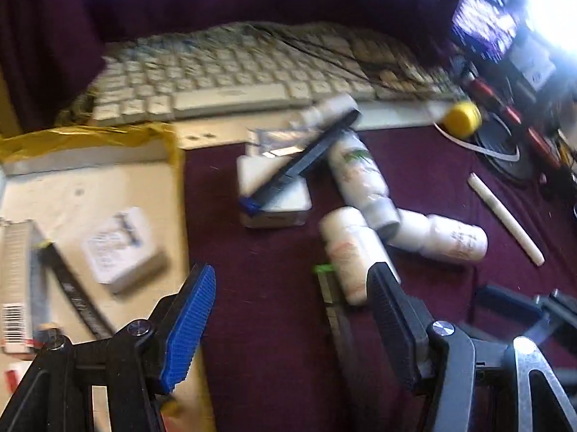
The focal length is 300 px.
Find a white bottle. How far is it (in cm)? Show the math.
Location: (351, 252)
Edge pixels: (331, 265), (381, 242)
Apparent span = sqrt((381 - 331)^2 + (265 - 242)^2) = 55 px
Real span ≈ 3.5 cm
Distance from the camera = focal length * real span / apparent span = 300 * 3.5 / 55 = 19.1 cm
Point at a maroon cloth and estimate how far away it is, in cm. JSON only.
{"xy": [267, 350], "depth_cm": 16.8}
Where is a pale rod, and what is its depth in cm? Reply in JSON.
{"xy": [508, 218], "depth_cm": 25.0}
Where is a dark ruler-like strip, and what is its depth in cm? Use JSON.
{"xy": [76, 292], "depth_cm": 14.9}
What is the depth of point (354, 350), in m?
0.174
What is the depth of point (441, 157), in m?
0.296
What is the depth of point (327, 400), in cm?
15.3
